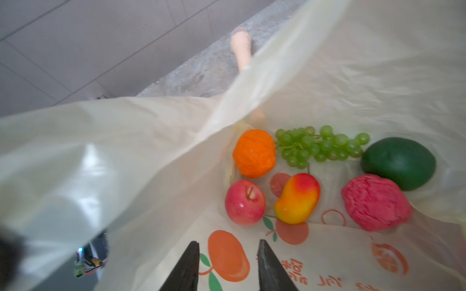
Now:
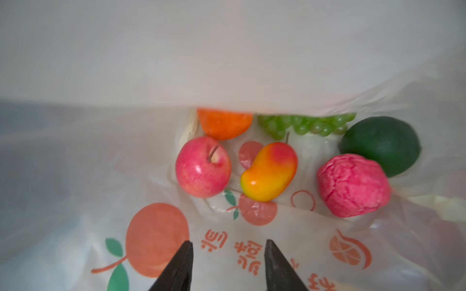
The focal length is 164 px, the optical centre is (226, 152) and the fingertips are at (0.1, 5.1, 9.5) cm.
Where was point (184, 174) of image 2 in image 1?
[232, 210]
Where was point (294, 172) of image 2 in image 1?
[318, 196]
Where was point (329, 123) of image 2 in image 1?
[344, 150]
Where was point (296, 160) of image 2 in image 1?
[319, 186]
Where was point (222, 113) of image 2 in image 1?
[252, 160]
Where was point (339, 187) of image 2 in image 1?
[359, 205]
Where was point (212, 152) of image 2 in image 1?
[250, 192]
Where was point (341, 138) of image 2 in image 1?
[360, 160]
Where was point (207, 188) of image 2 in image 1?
[250, 218]
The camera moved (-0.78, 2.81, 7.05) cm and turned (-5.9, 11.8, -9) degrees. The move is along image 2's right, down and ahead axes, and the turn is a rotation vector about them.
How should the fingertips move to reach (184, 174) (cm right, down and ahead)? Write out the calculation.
Match in image 1: (232, 210)
Lens distortion: small, but non-square pixels can throw off triangulation
Estimated depth ≈ 16.1 cm
Right of the camera ≈ -4.2 cm
Down from the camera ≈ 2.0 cm
From the fingertips = (right, down, depth) - fingertips = (-4.2, 2.0, 16.1) - (0.1, 5.1, 9.5) = (-4.3, -3.1, 6.6) cm
Would closing now pinch that exact spot? no
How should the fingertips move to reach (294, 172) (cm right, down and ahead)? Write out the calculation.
Match in image 1: (318, 196)
Lens distortion: small
Without the rotation = (318, 196) rotated by (5.9, -11.8, 9) degrees = (271, 185)
Parallax in x = 271 - 294 = -23 px
Pixels from centre = 271 - 226 = 45 px
Depth = (focal length · move right - pixels from centre · move ahead) / parallax = (164 · (-0.78) - 45 · 7.05) / (-23) = (-127.92 - 317.25) / (-23) = -445.17 / (-23) = 19.4 cm
Right of the camera ≈ 8.0 cm
Down from the camera ≈ 2.2 cm
From the fingertips = (right, down, depth) - fingertips = (8.0, 2.2, 19.4) - (0.1, 5.1, 9.5) = (7.9, -2.9, 9.9) cm
Would closing now pinch that exact spot? no
